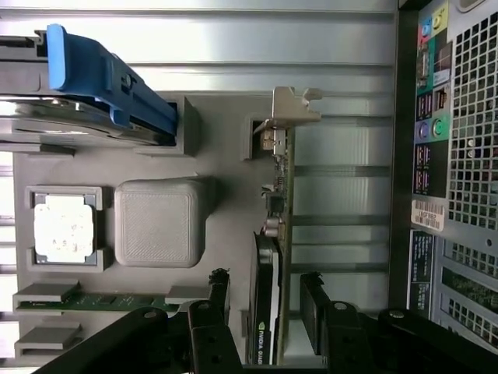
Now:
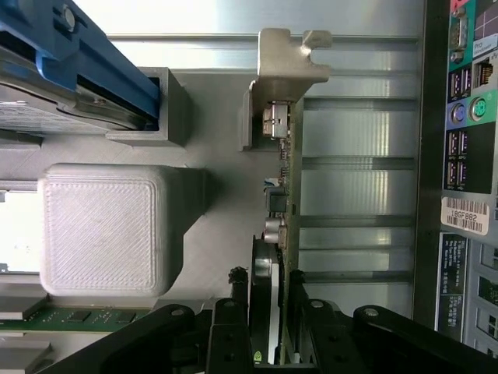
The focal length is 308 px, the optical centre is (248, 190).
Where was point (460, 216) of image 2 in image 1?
[424, 216]
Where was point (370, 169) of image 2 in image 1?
[353, 176]
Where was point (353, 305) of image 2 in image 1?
[341, 293]
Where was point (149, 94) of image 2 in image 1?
[169, 118]
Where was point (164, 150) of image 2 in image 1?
[179, 160]
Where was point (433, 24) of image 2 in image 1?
[404, 55]
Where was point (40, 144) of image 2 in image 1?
[73, 155]
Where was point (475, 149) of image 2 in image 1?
[435, 161]
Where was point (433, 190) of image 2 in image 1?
[405, 194]
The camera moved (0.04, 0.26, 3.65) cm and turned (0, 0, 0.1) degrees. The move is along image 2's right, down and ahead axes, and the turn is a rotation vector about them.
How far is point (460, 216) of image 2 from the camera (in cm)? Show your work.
Same point in image 1: (424, 216)
Lens distortion: small
Without the rotation = (424, 216) rotated by (0, 0, -0.1) degrees = (424, 216)
Disparity in x = 424 - 460 = -36 px
Pixels from centre = 424 - 248 = 176 px
Depth = (focal length × move right - pixels from centre × move ahead) / disparity = (308 × 0.04 - 176 × 3.65) / (-36) = (12.32 - 642.4) / (-36) = -630.08 / (-36) = 17.5 cm
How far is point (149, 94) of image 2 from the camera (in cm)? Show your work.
Same point in image 1: (169, 118)
Lens distortion: small
Without the rotation = (169, 118) rotated by (0, 0, -0.1) degrees = (169, 118)
Disparity in y = 118 - 94 = 24 px
Pixels from centre = 118 - 190 = -72 px
Depth = (focal length × move down - pixels from centre × move ahead) / disparity = (308 × 0.26 - (-72) × 3.65) / 24 = (80.08 - (-262.8)) / 24 = 342.88 / 24 = 14.3 cm
